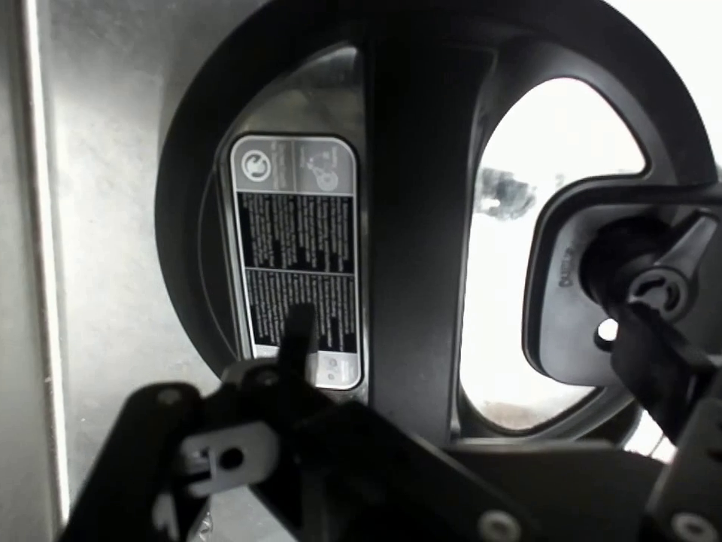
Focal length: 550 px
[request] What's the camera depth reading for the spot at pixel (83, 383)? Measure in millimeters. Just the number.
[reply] 314
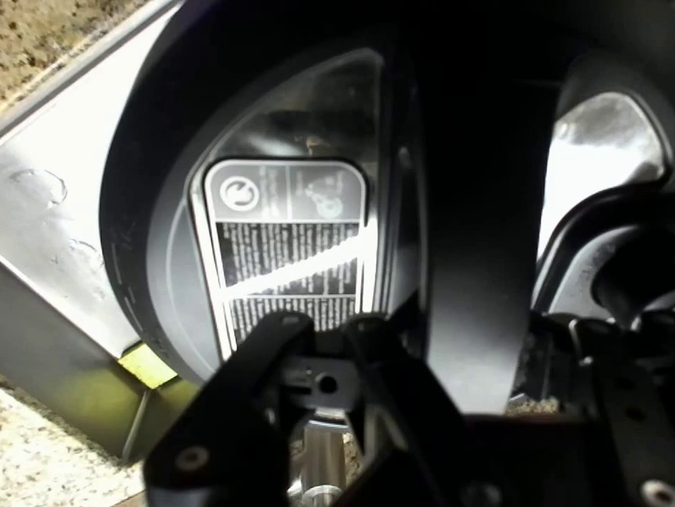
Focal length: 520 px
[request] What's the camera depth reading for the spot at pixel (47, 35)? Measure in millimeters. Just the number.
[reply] 413
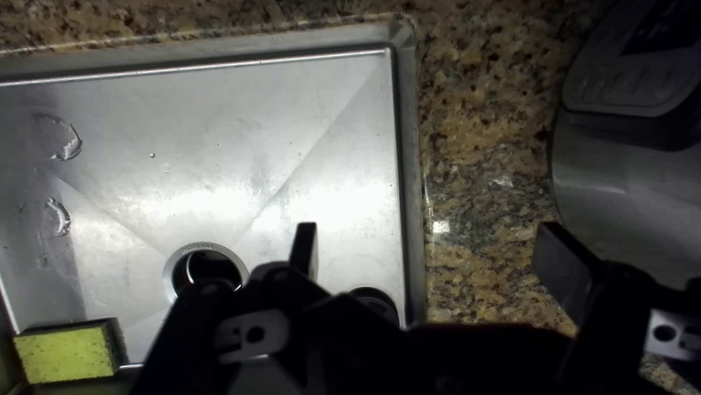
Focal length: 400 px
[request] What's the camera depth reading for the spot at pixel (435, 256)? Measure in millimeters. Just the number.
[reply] 345
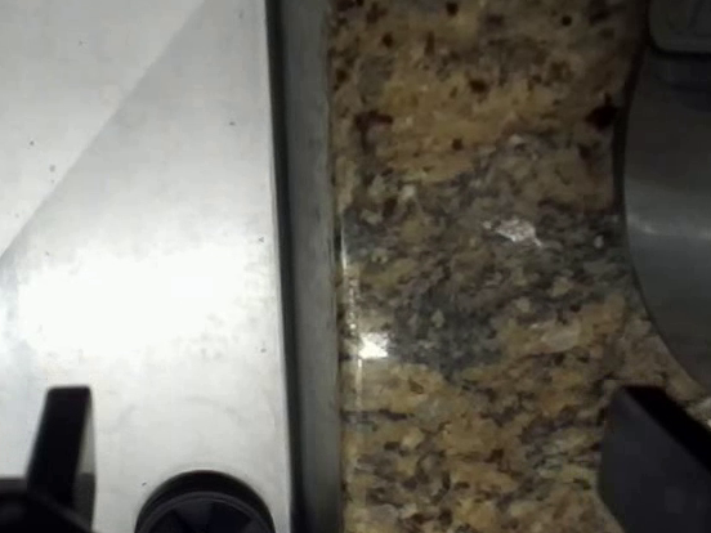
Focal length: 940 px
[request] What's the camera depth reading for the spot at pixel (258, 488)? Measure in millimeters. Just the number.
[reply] 536
